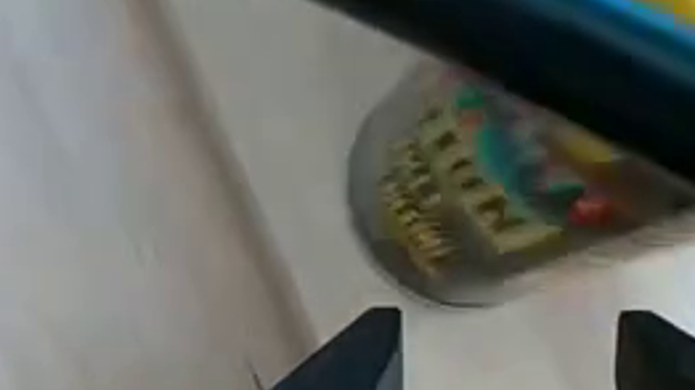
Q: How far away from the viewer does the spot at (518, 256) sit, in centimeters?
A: That's 13.0 cm.
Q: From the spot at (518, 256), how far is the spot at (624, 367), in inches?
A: They're about 1.3 in apart.
